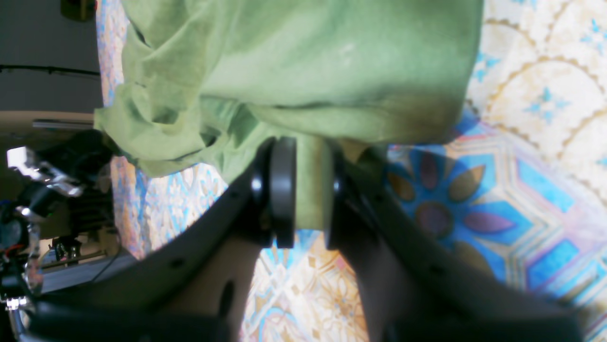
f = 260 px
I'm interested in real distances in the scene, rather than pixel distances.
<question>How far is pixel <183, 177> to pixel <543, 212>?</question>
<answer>13.9 in</answer>
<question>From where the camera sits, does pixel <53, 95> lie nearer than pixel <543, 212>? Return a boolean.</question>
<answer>false</answer>
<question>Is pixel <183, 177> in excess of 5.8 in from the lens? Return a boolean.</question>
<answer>true</answer>
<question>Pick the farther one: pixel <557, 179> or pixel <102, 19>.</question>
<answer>pixel <102, 19></answer>
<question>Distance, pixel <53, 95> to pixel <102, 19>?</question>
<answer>69.5 in</answer>
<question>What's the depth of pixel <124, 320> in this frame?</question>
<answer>1.6 in</answer>
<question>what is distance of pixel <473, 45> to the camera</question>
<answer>3.8 in</answer>
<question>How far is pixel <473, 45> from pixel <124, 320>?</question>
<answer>5.1 in</answer>
